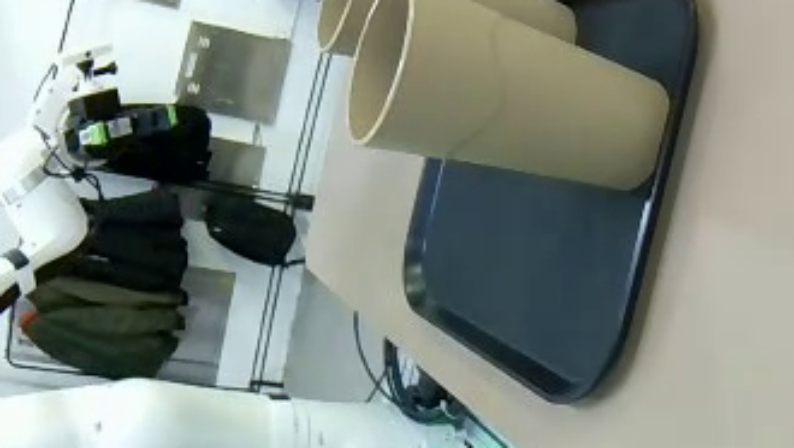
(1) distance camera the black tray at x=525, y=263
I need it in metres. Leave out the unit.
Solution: 0.589
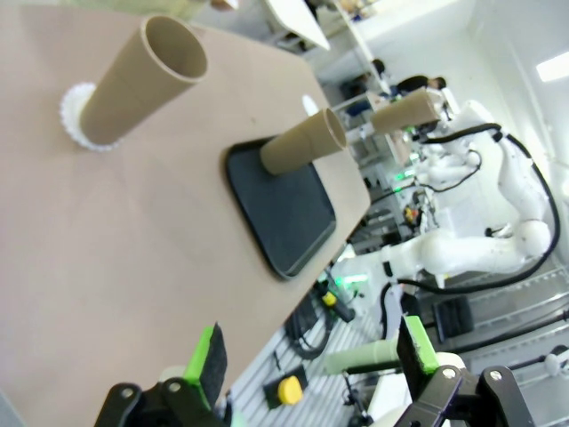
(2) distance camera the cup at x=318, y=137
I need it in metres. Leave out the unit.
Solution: 0.553
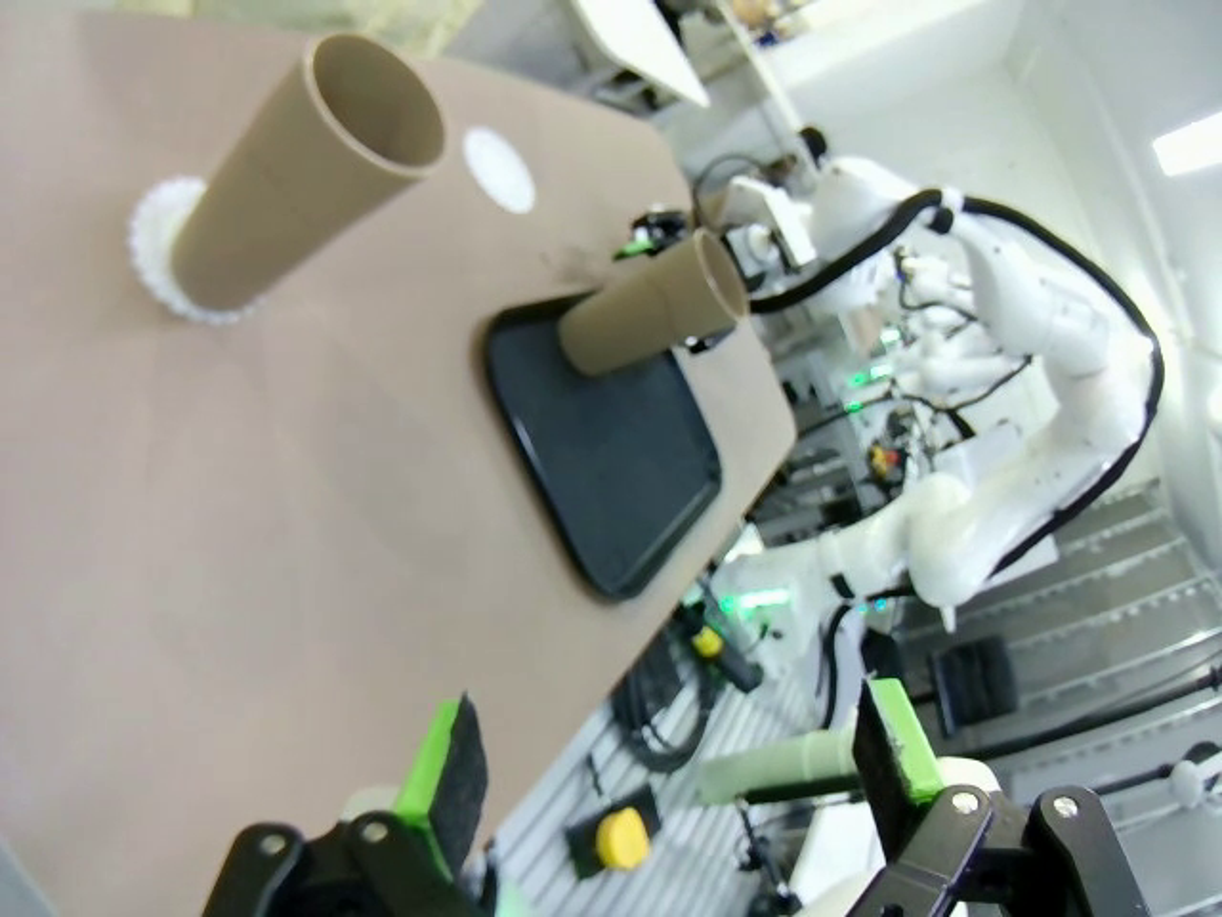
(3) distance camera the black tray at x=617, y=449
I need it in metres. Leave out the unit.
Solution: 0.658
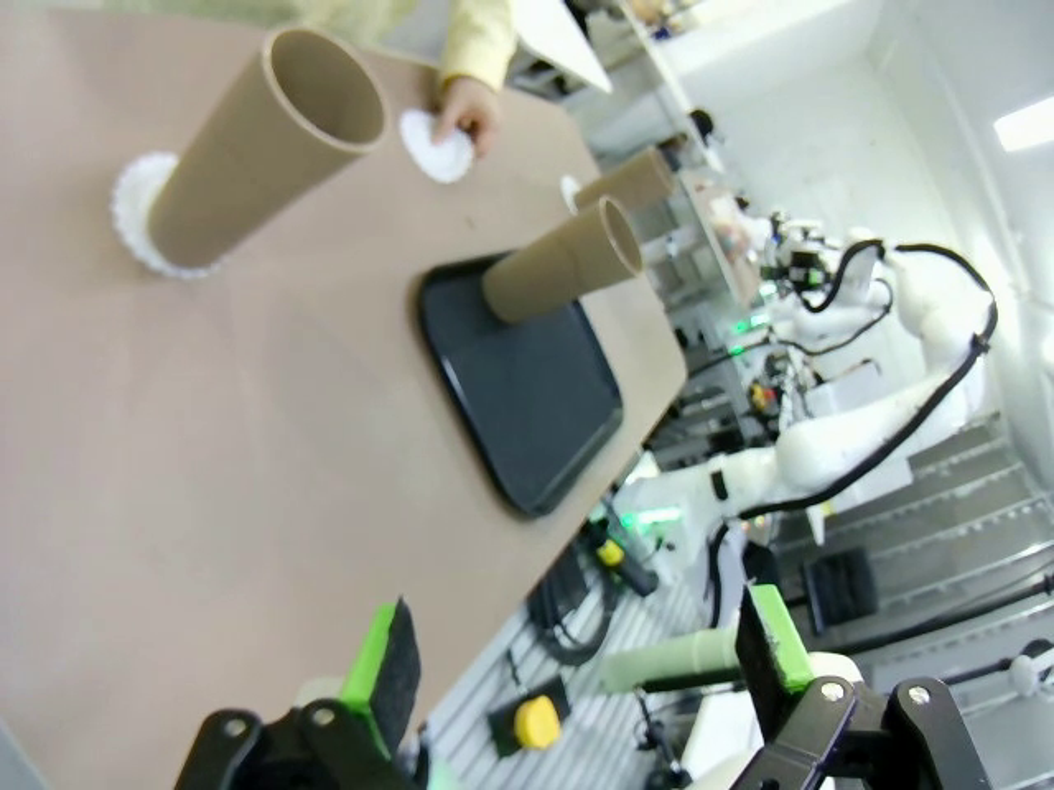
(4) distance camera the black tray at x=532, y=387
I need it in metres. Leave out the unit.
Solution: 0.658
